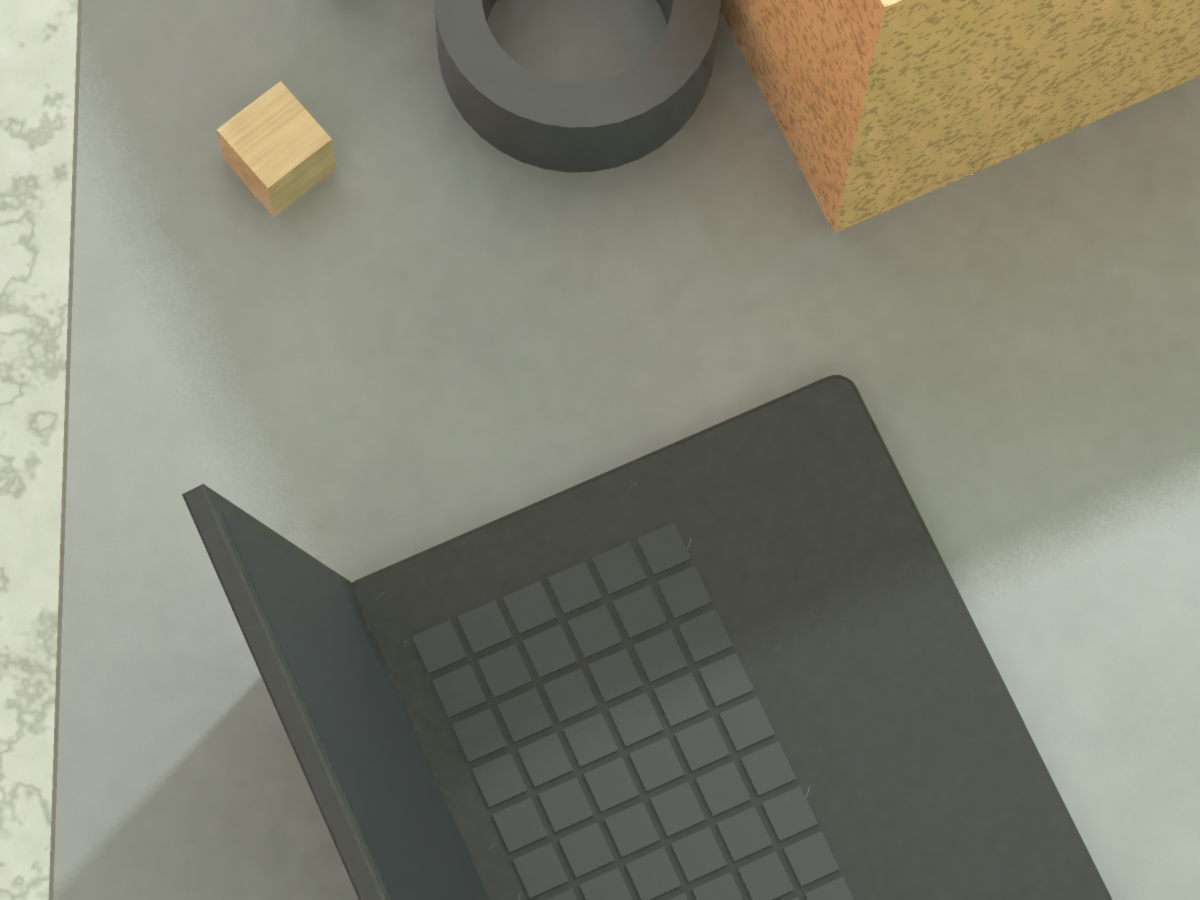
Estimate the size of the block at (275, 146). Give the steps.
True size ~ 4.2 cm
Edge pixels: (245, 108), (309, 189)
Size in pixels = sqrt((309 - 245)**2 + (189 - 108)**2) = 103 px
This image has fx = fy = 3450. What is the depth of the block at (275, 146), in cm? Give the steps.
Distance from the camera = focal length * true size / size in pixels = 3450 * 4.2 / 103 = 140.7 cm
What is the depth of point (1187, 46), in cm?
136.9
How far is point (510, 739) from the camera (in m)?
1.315
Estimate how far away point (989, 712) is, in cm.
132.1
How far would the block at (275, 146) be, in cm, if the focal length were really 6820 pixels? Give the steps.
Distance from the camera = focal length * true size / size in pixels = 6820 * 4.2 / 103 = 278.1 cm
